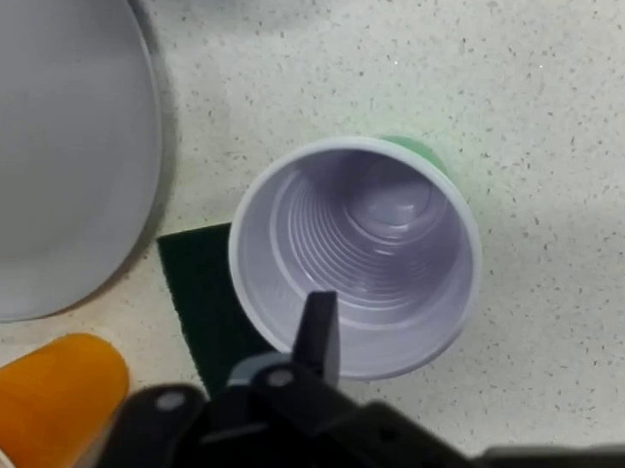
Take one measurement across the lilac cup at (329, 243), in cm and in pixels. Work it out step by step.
Actual span ≈ 9.5 cm
Opposite edges: (240, 203), (471, 307)
Span in pixels = √((471 − 240)² + (307 − 203)²) = 253 px
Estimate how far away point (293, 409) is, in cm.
10.7
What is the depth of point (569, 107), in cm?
32.3
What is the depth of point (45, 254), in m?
0.38
